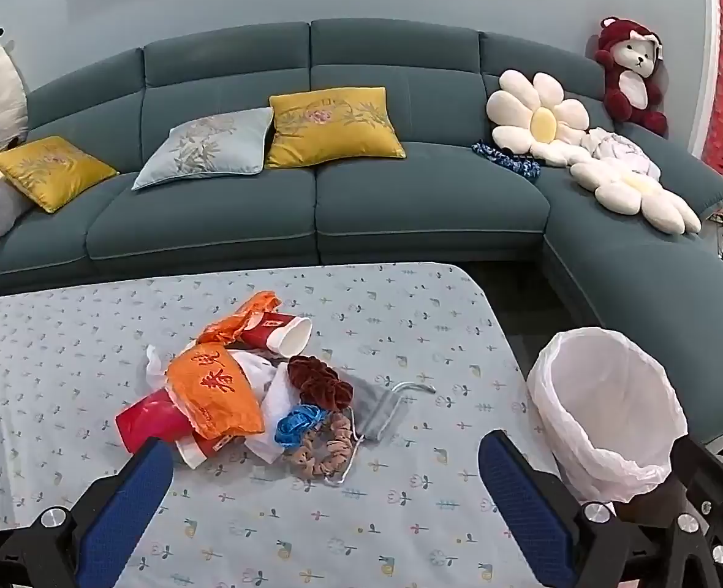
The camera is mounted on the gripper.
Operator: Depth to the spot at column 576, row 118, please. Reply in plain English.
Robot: Looks like 1.324m.
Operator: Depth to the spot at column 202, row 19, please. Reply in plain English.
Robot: Looks like 1.205m.
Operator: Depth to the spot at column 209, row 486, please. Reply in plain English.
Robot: Looks like 0.332m.
